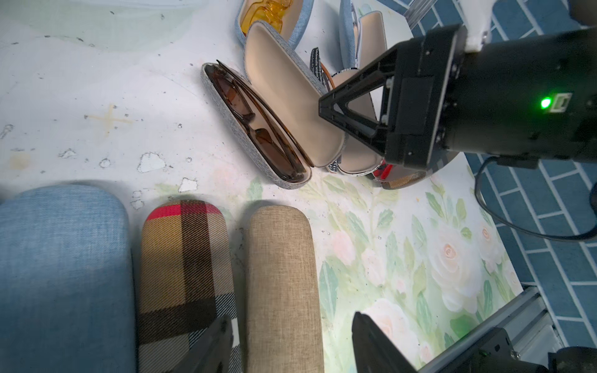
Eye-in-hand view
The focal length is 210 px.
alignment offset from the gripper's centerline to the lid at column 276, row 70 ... Left: 0.016 m, then up: 0.101 m
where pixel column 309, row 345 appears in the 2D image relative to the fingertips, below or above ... Below
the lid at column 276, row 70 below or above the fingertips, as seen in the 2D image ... Above
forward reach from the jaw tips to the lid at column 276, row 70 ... 0.188 m
